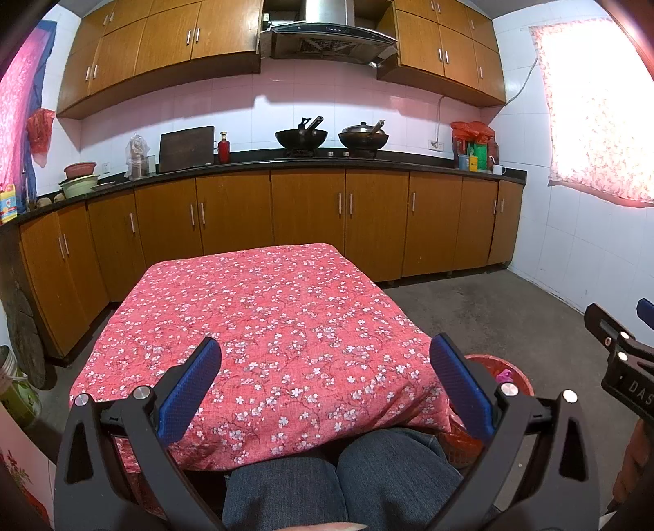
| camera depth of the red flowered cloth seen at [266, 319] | 0.39 m |
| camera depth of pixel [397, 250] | 1.45 m |
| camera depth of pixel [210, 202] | 1.12 m |
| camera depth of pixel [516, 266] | 1.69 m |
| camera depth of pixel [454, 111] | 1.74 m |
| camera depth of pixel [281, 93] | 1.46 m |
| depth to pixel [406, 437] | 0.26 m |
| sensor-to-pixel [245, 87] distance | 1.38 m |
